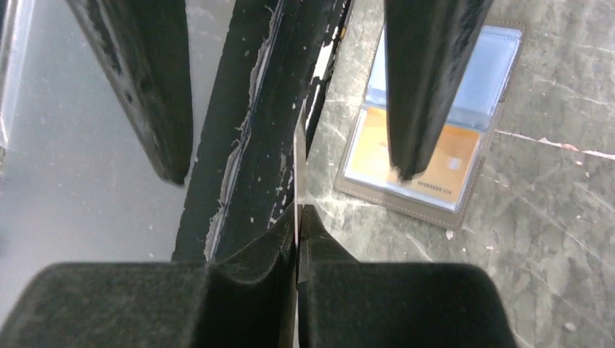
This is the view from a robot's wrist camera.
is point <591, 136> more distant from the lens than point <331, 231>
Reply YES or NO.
NO

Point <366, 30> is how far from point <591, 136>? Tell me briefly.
It's about 18.2 centimeters.

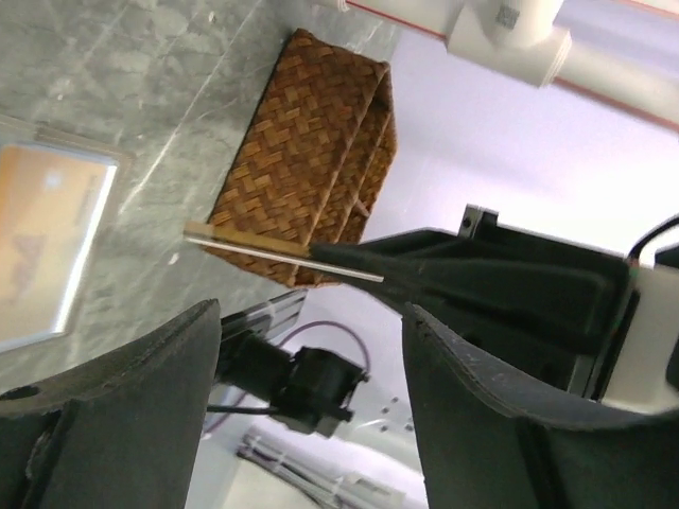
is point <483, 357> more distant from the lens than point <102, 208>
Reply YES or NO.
NO

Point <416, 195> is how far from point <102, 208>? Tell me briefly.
It's about 59.7 centimeters.

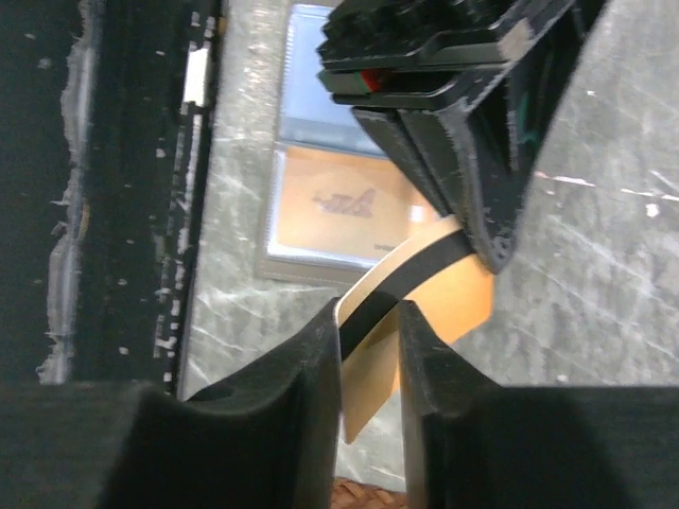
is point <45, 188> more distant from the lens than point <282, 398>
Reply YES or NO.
YES

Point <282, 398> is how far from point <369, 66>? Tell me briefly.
It's about 9.0 centimeters.

